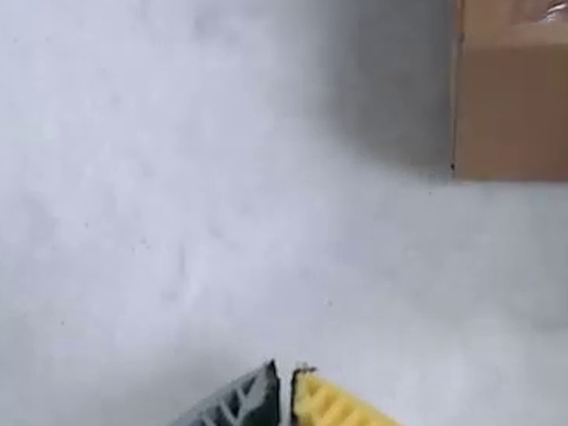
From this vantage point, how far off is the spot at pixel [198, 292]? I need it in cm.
17.8 cm.
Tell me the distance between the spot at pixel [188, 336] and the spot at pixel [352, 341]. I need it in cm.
4.1 cm.
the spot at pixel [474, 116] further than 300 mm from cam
No.
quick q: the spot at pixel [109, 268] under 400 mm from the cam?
Yes.
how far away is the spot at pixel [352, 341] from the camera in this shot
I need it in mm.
162 mm.
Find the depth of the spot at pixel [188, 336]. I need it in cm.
17.3 cm.
